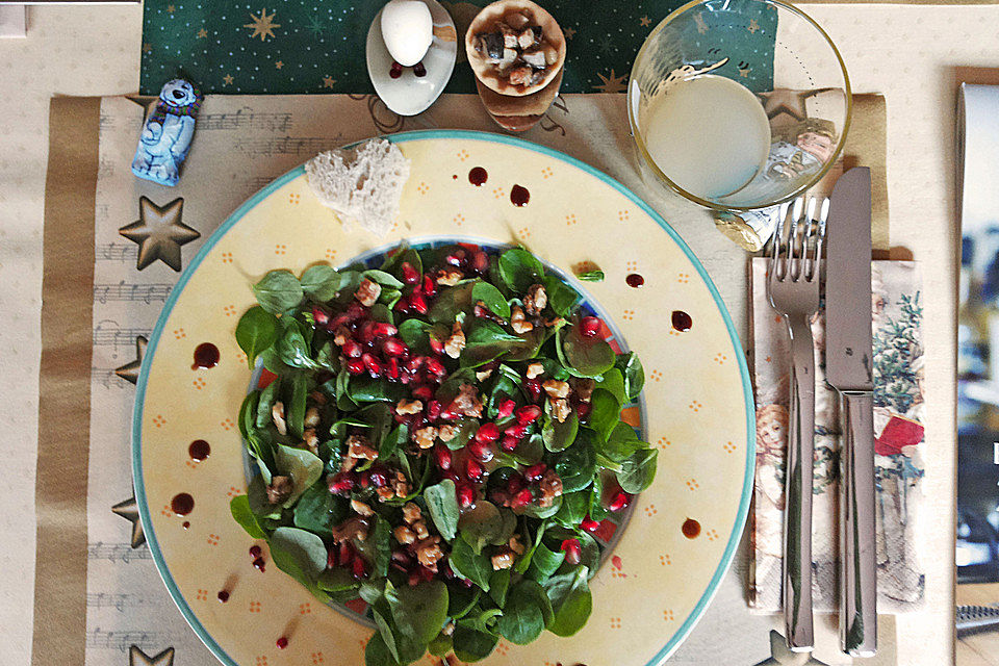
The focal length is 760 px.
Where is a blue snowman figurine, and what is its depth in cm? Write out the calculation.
Pixel: (168, 133)
Endpoints: (152, 180), (185, 81)
Size in pixels = sqrt((185 - 152)**2 + (180 - 81)**2) = 104 px
Actual size ~ 5.0 cm
Depth = focal length * actual size / size in pixels = 760 * 5.0 / 104 = 36.5 cm
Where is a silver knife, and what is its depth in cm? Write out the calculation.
Pixel: (854, 404)
Endpoints: (846, 175), (859, 654)
Size in pixels = sqrt((859 - 846)**2 + (654 - 175)**2) = 479 px
Actual size ~ 22.0 cm
Depth = focal length * actual size / size in pixels = 760 * 22.0 / 479 = 34.9 cm
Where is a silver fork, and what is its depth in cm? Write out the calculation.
Pixel: (801, 435)
Endpoints: (798, 201), (798, 650)
Size in pixels = 650 - 201 = 449 px
Actual size ~ 20.7 cm
Depth = focal length * actual size / size in pixels = 760 * 20.7 / 449 = 35.0 cm
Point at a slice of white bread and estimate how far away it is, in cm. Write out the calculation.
Pixel: (361, 183)
Endpoints: (305, 168), (402, 194)
Size in pixels = sqrt((402 - 305)**2 + (194 - 168)**2) = 100 px
Actual size ~ 4.5 cm
Depth = focal length * actual size / size in pixels = 760 * 4.5 / 100 = 34.2 cm
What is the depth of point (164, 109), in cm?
36.7
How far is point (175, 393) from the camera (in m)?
0.343
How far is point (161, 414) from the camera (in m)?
0.341
